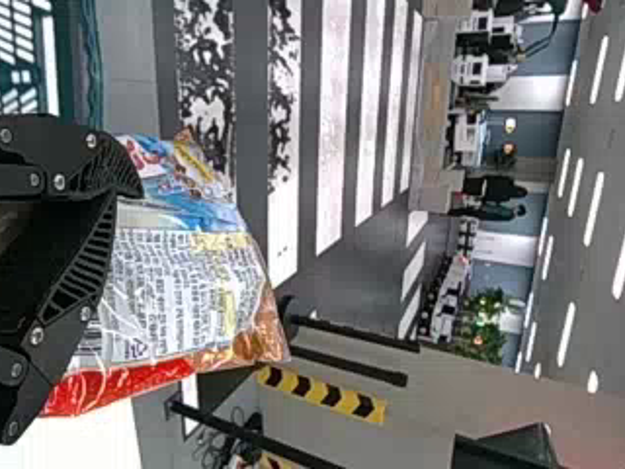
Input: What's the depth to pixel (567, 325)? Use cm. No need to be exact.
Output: 782
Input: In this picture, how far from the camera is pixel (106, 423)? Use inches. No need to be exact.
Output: 22
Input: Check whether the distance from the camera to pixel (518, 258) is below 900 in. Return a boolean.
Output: true
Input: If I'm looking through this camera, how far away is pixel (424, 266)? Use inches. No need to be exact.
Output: 349
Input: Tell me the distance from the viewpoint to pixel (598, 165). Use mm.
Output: 7556
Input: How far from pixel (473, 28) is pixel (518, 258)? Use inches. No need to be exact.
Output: 271
